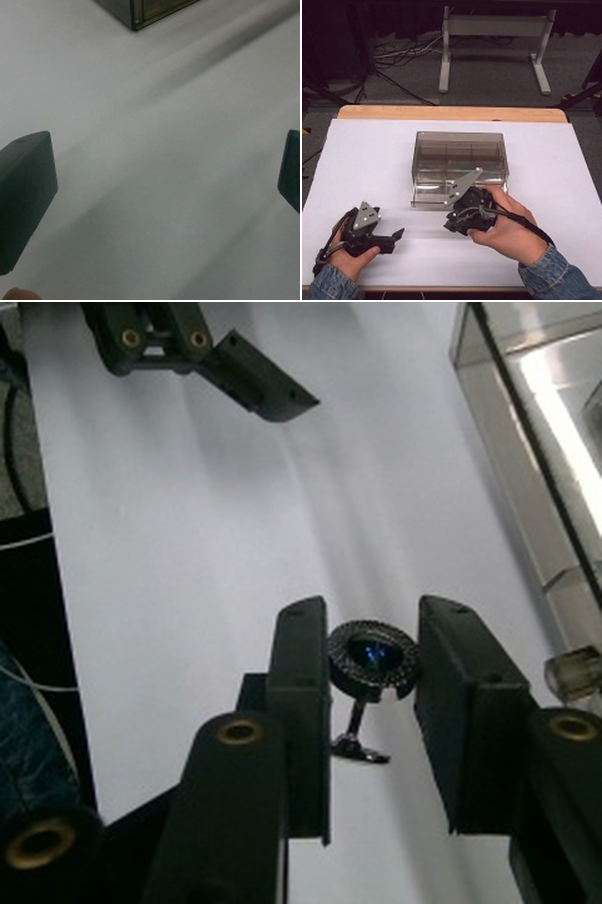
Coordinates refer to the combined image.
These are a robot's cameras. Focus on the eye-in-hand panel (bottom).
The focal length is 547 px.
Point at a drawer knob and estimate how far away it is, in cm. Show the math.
Location: (575, 674)
Edges: (569, 651), (583, 697)
Size in the image = √((583 - 569)² + (697 - 651)²) = 48 px
Physical size ≈ 1.0 cm
Depth = focal length · physical size / size in the image = 547 · 1.0 / 48 = 11.4 cm
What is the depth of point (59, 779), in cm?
26.3
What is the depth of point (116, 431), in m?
0.237
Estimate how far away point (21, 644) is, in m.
0.309
